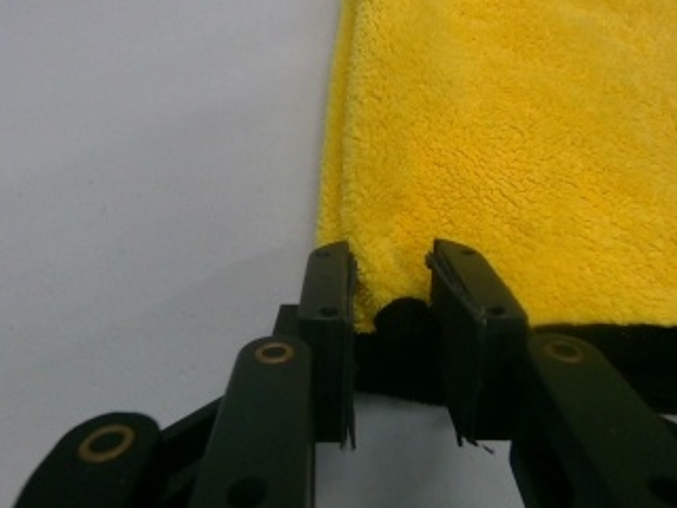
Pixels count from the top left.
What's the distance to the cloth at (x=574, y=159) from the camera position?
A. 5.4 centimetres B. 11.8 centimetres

B.

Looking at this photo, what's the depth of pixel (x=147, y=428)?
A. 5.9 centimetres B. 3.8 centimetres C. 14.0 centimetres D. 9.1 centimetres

A.

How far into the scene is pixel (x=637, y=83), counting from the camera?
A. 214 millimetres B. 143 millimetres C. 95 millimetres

B.

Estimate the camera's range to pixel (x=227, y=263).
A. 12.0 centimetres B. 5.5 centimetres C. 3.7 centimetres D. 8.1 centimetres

A.

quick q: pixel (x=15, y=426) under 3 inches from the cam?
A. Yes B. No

B.

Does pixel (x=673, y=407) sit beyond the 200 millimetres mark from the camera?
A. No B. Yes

A.

